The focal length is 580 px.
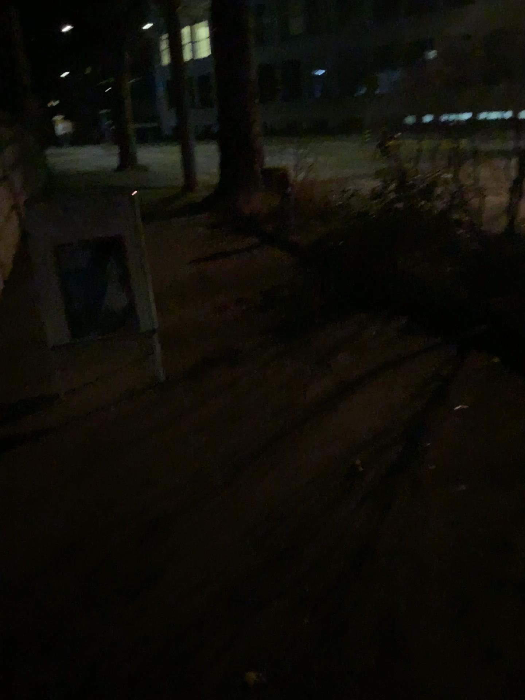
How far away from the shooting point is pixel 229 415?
3.16 metres

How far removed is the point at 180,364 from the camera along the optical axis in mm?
3967

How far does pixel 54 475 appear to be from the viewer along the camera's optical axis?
107 inches

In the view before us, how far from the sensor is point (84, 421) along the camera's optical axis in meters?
3.24

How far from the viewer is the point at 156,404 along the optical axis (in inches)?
133

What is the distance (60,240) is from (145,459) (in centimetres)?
147

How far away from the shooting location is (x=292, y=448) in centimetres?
278

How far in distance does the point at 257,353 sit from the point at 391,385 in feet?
3.48

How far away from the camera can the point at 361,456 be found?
2.66 meters

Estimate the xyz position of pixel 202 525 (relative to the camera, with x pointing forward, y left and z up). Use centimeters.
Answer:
(227, 23, -72)

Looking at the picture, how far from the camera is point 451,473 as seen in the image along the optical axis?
2.47 m

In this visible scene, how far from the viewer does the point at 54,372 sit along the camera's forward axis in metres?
3.95

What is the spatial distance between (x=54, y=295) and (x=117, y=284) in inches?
14.5

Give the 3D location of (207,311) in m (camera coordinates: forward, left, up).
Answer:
(5.00, 0.46, 0.26)

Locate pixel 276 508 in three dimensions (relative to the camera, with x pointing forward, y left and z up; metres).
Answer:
(2.34, -0.06, -0.67)
